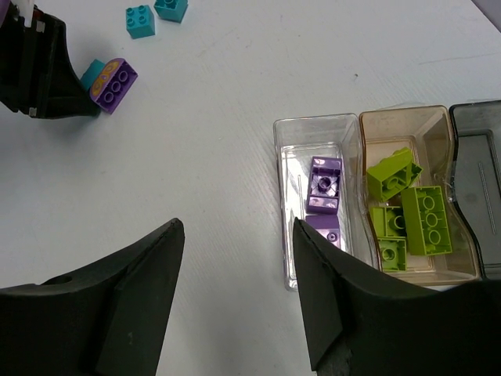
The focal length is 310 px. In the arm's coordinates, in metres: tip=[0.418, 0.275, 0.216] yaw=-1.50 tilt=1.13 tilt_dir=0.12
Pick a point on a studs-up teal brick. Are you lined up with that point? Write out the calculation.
Studs-up teal brick: at (139, 17)
Going straight down, the gripper lands at: (261, 250)
Offset right in the picture ≈ -0.157 m
Offset up in the picture ≈ 0.295 m
Picture right, in the arm's axes = (cos(yaw), sin(yaw)) = (cos(-1.50), sin(-1.50)) = (0.071, -0.997)
Picture up, in the arm's axes = (-sin(yaw), cos(yaw)) = (0.997, 0.071)
Move = offset right × picture right + offset up × picture up = -0.157 × (0.071, -0.997) + 0.295 × (0.997, 0.071) = (0.283, 0.177) m
Goal = tip + move = (0.418, 0.275) + (0.283, 0.177) = (0.701, 0.452) m
Length of the move = √(0.283² + 0.177²) = 0.334 m
Lined up (within 0.02 m)? 0.334 ≥ 0.02, so no
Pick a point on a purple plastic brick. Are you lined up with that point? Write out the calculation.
Purple plastic brick: at (117, 76)
Going straight down, the gripper lands at: (261, 250)
Offset right in the picture ≈ -0.177 m
Offset up in the picture ≈ 0.210 m
Picture right, in the arm's axes = (cos(yaw), sin(yaw)) = (cos(-1.50), sin(-1.50)) = (0.071, -0.997)
Picture up, in the arm's axes = (-sin(yaw), cos(yaw)) = (0.997, 0.071)
Move = offset right × picture right + offset up × picture up = -0.177 × (0.071, -0.997) + 0.210 × (0.997, 0.071) = (0.197, 0.191) m
Goal = tip + move = (0.418, 0.275) + (0.197, 0.191) = (0.615, 0.466) m
Length of the move = √(0.197² + 0.191²) = 0.274 m
Lined up (within 0.02 m)? 0.274 ≥ 0.02, so no
